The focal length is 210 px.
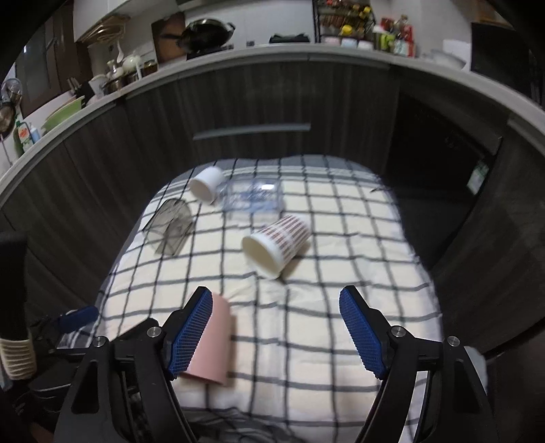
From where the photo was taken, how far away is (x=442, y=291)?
0.49 meters

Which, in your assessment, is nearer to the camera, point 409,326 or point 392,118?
point 409,326

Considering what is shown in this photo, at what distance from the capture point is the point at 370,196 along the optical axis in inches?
16.74

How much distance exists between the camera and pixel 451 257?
46.0 cm

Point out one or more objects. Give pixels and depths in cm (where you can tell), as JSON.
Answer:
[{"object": "kettle", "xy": [123, 69]}, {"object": "green basin", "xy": [63, 113]}, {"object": "black wok", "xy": [207, 34]}, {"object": "grey bar handle", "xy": [252, 131], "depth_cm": 92.1}, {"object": "long grey countertop", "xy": [239, 56], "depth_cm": 63.5}, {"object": "dish-soap bottle", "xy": [20, 134]}]

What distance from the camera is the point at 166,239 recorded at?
0.32 metres

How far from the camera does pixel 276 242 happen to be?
0.28 meters

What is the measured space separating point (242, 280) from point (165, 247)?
0.18 m

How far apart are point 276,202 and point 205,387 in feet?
1.05

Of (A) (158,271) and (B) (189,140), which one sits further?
(B) (189,140)

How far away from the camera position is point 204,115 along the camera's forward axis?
86.0cm

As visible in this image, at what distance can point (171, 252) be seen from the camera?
35.0 centimetres

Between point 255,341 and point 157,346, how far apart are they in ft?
0.67

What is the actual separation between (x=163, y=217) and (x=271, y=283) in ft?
0.72

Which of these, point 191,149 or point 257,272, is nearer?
point 257,272

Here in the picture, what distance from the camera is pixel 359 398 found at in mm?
181

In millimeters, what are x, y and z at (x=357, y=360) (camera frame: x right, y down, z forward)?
(104, 159, 217)

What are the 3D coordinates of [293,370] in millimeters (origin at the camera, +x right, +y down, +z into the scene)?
(22, 168, 218)
